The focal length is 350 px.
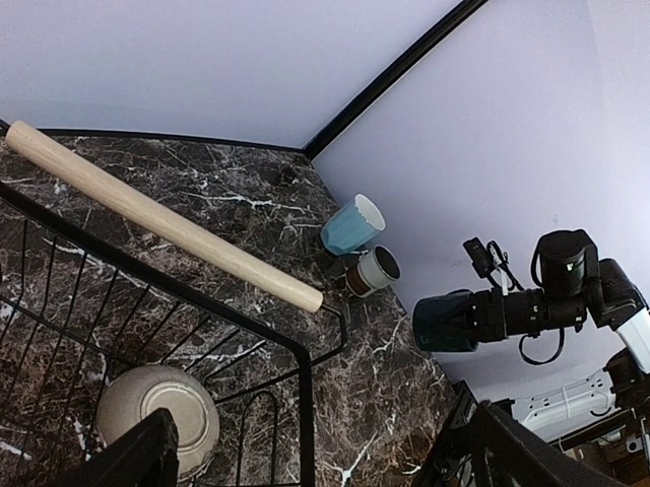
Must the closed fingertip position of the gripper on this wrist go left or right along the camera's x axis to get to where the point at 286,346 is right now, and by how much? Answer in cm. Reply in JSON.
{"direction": "left", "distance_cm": 2.7}

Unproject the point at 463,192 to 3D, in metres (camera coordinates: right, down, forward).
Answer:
(0.333, -0.118, 0.736)

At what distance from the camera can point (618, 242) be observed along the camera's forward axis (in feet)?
1.792

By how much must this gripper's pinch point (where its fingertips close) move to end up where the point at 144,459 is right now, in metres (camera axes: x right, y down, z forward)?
(-0.048, 0.002, -0.021)

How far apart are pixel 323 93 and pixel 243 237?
0.404 meters

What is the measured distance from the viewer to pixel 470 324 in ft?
1.394

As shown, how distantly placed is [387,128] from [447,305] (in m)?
0.515

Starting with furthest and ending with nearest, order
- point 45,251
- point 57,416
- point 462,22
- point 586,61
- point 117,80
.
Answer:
point 462,22
point 586,61
point 117,80
point 45,251
point 57,416

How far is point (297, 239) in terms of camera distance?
25.05 inches

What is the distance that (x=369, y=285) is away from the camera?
642mm

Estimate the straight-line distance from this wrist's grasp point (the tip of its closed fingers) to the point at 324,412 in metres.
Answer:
0.398

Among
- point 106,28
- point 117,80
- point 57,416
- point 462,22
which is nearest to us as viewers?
point 57,416

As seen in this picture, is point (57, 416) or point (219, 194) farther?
point (219, 194)

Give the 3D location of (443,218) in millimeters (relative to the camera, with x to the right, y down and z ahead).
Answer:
(293, -60, 771)

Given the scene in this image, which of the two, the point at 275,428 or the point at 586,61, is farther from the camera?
the point at 586,61

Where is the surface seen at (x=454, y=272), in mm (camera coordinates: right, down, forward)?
(322, 65, 769)

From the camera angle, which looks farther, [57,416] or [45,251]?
[45,251]

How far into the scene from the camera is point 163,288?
228mm

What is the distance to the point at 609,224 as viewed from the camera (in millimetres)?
554

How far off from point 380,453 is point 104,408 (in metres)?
0.406

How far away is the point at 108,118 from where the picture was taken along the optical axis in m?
0.450

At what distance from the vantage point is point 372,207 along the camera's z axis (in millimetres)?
680

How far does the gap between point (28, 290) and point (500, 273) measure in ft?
1.859

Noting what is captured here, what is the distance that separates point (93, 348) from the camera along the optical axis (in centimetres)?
27.0

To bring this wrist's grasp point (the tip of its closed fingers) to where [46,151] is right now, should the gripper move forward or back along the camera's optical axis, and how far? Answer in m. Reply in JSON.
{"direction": "forward", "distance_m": 0.065}

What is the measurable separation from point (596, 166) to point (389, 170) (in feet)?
1.623

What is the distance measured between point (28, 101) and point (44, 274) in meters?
0.246
